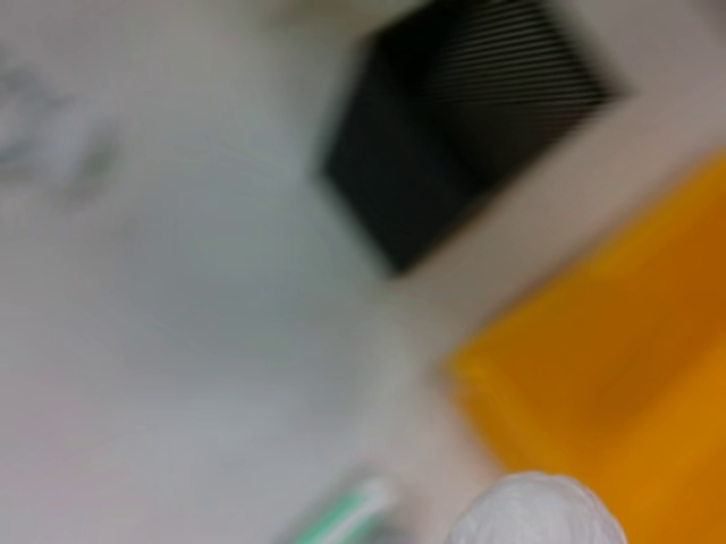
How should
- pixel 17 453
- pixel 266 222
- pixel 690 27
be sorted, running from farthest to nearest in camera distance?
pixel 690 27
pixel 266 222
pixel 17 453

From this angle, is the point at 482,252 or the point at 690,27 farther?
the point at 690,27

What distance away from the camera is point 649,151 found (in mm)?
368

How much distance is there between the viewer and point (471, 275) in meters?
0.34

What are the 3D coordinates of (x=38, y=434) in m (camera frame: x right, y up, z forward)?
(-0.137, -0.066, 0.285)

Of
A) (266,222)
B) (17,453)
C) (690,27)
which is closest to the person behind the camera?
(17,453)

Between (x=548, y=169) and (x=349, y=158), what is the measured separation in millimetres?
108

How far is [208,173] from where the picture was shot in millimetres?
324

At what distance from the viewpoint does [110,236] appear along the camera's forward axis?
1.016 ft

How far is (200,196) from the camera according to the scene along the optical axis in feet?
1.05

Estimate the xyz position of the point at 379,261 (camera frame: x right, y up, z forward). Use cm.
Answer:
(0.4, 0.6, 32.9)

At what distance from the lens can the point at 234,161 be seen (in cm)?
32.8

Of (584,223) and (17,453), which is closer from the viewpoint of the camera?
(17,453)

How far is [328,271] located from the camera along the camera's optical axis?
1.060 feet

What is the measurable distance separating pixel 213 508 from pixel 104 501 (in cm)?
4.4

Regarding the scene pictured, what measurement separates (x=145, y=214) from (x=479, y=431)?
182mm

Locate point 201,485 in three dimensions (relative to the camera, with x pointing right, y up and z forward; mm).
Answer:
(-71, -89, 291)

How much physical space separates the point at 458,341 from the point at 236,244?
114 mm

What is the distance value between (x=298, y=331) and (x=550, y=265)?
13.0 cm

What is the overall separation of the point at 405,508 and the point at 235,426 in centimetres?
8.3

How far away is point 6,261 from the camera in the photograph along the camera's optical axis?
0.983 ft

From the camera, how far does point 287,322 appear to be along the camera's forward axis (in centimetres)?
31.4
